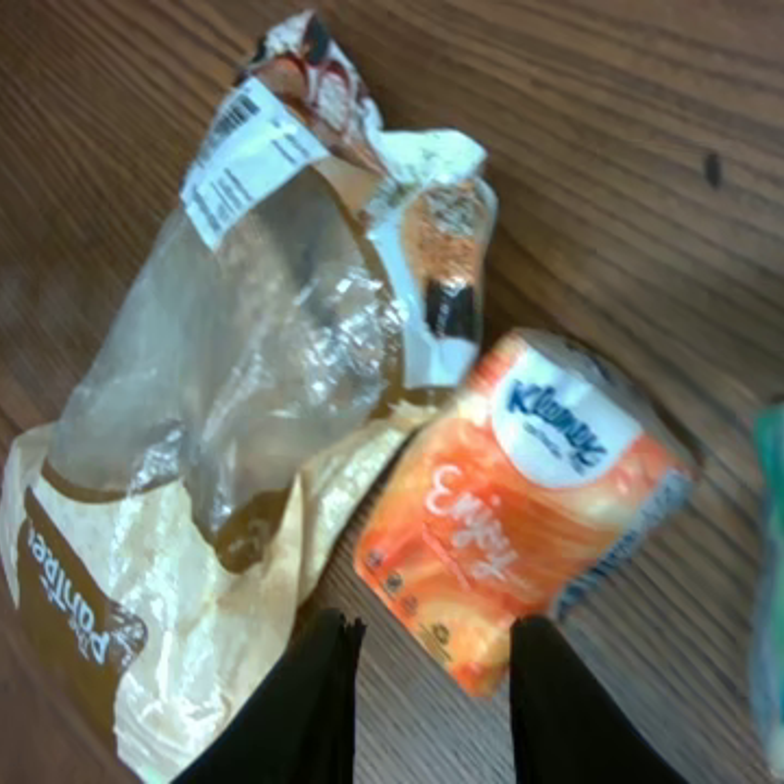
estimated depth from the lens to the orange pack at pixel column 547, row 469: 0.156 meters
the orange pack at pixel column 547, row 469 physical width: 0.051 meters
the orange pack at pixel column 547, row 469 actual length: 0.077 meters
